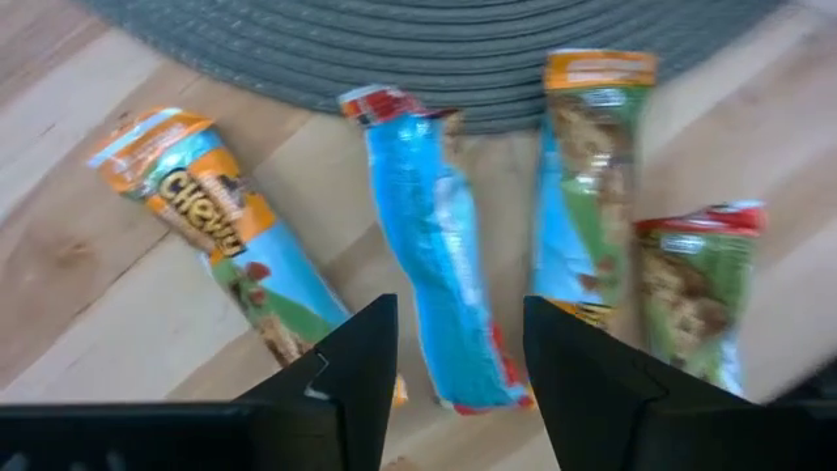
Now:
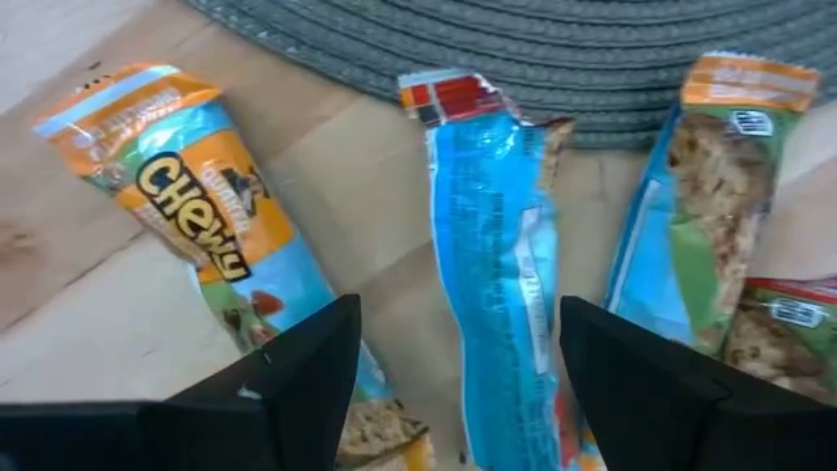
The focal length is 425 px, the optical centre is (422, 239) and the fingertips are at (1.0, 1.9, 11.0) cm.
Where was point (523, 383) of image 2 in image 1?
[461, 316]
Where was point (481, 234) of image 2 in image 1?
[409, 201]
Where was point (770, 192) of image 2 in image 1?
[629, 147]
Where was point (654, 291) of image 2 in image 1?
[559, 236]
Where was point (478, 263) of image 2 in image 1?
[411, 223]
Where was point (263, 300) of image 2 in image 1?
[255, 268]
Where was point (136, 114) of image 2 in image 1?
[155, 144]
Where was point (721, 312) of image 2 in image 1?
[609, 245]
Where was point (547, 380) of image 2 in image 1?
[479, 311]
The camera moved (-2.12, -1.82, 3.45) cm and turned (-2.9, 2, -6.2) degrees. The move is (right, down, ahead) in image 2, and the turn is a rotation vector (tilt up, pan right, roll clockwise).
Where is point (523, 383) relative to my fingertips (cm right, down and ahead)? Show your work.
In image 1: (461, 316)
Lens distortion: small
Corrected for the turn = (461, 316) rotated by (2.9, -2, 6.2) degrees = (439, 297)
Shift in y = 297 - 383 = -86 px
Pixels from centre = 297 - 239 = 58 px
Depth = (focal length * move down - pixels from centre * move ahead) / shift = (425 * (-1.82) - 58 * 3.45) / (-86) = (-773.5 - 200.1) / (-86) = -973.6 / (-86) = 11.3 cm
Right of the camera = (x - centre x) * depth / focal length = (523 - 422) * 11.3 / 425 = 2.7 cm
Down from the camera = (y - centre y) * depth / focal length = (383 - 239) * 11.3 / 425 = 3.8 cm
From the fingertips = (right, down, depth) - fingertips = (2.7, 3.8, 11.3) - (1.0, 1.9, 11.0) = (1.7, 1.9, 0.3) cm
If I closed now, would that point be between the fingertips? no
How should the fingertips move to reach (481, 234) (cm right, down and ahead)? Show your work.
In image 1: (409, 201)
Lens distortion: small
Corrected for the turn = (409, 201) rotated by (2.9, -2, 6.2) degrees = (399, 177)
Shift in x = 399 - 481 = -82 px
Pixels from centre = 399 - 422 = -23 px
Depth = (focal length * move right - pixels from centre * move ahead) / shift = (425 * (-2.12) - (-23) * 3.45) / (-82) = (-901 - (-79.35)) / (-82) = -821.65 / (-82) = 10.0 cm
Right of the camera = (x - centre x) * depth / focal length = (481 - 422) * 10.0 / 425 = 1.4 cm
Down from the camera = (y - centre y) * depth / focal length = (234 - 239) * 10.0 / 425 = -0.1 cm
From the fingertips = (right, down, depth) - fingertips = (1.4, -0.1, 10.0) - (1.0, 1.9, 11.0) = (0.4, -2.0, -1.0) cm
If I closed now, would that point be between the fingertips? no
